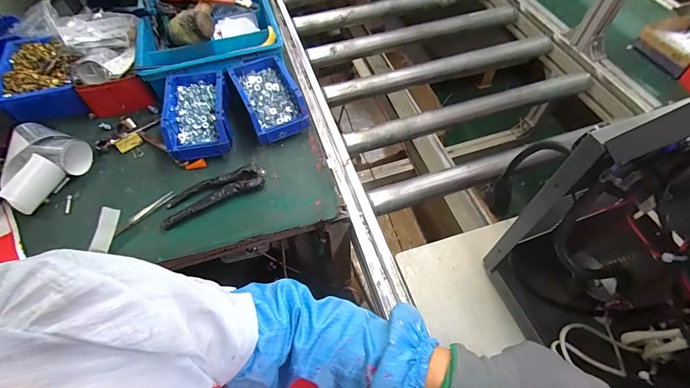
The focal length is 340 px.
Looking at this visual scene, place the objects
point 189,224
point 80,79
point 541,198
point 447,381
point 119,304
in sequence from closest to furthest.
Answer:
1. point 119,304
2. point 447,381
3. point 541,198
4. point 189,224
5. point 80,79

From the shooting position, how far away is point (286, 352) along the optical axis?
1.142ft

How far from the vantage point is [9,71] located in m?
0.67

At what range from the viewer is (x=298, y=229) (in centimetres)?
54.3

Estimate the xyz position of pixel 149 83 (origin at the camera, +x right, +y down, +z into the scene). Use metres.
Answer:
(-0.376, -0.211, 0.652)

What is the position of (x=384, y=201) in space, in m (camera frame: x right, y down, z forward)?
(0.071, 0.013, 0.618)

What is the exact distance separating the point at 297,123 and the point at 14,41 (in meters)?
0.64

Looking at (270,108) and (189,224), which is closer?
(189,224)

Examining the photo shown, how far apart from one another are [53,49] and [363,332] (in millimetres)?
831

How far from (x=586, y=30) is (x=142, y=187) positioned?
99.5 centimetres

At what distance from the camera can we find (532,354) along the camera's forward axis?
32.3cm

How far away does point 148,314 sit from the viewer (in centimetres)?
22.1

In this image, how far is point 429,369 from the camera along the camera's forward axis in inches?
12.87

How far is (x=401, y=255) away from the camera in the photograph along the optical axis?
1.731ft

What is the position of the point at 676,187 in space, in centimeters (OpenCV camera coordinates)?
(32.0, -0.7, 32.8)

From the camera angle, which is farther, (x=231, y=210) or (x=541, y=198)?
(x=231, y=210)

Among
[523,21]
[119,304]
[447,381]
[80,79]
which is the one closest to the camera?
[119,304]

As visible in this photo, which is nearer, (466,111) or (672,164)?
(672,164)

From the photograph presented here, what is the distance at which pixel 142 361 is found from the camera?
21.7 cm

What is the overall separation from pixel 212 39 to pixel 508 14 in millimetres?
806

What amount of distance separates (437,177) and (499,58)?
0.45 meters

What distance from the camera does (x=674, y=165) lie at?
32.9cm

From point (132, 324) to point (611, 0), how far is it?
999 millimetres
